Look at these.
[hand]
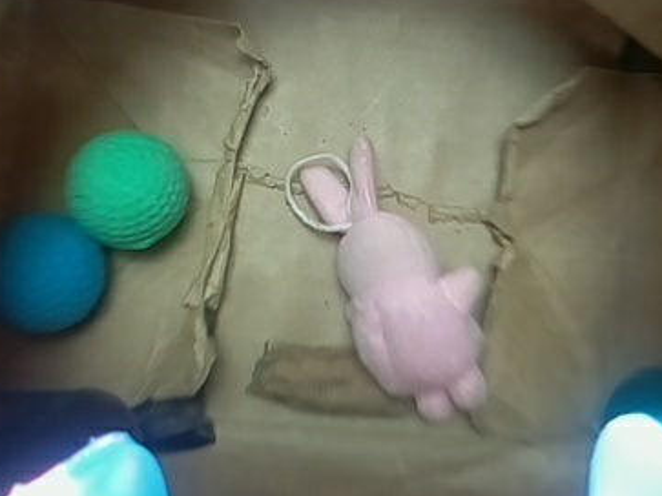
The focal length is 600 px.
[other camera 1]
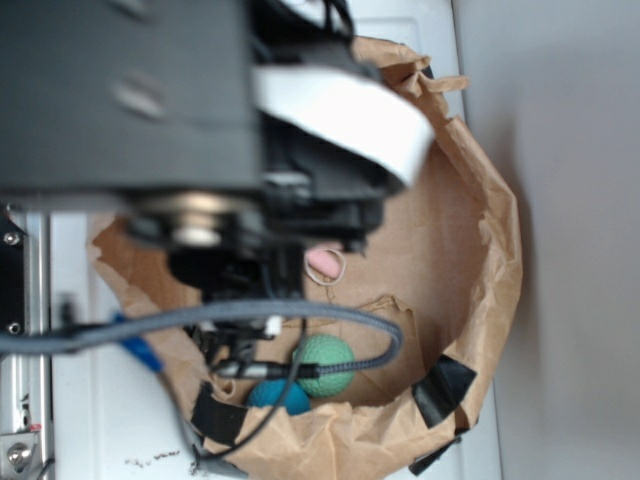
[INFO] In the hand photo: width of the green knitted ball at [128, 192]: 1.6 inches
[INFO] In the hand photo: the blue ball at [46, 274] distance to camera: 7.6 inches
